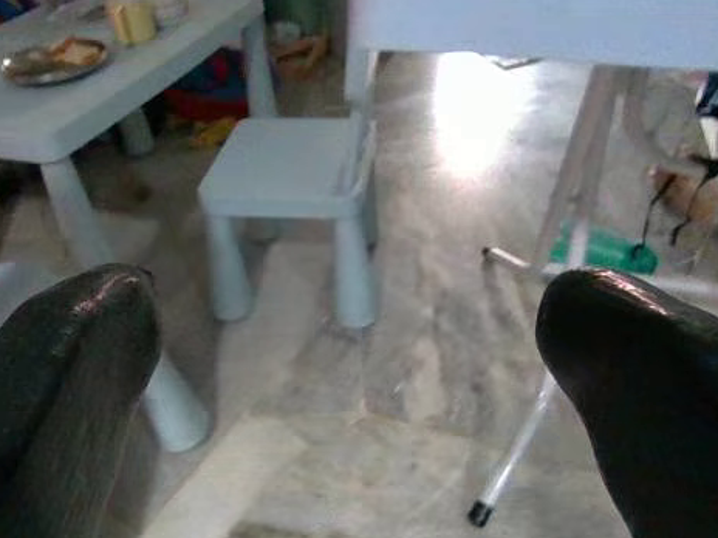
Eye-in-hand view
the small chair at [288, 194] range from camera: 1.030 meters
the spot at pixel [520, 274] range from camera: 1.277 meters
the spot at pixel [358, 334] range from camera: 1.176 meters
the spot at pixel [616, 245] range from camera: 1.254 meters
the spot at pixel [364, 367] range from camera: 1.121 meters
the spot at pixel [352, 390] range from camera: 1.085 meters
